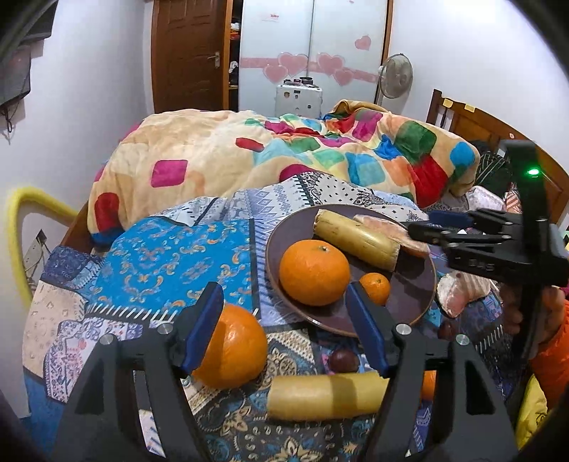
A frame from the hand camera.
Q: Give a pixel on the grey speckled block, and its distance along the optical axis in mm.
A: Not in this picture.
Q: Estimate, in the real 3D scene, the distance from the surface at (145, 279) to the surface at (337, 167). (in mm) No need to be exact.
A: 481 millimetres.
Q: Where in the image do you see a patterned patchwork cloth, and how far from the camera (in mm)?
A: (171, 256), 234 millimetres
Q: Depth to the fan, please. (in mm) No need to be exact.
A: 1247 millimetres.
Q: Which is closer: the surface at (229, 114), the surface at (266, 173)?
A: The surface at (266, 173).
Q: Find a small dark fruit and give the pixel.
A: (343, 360)
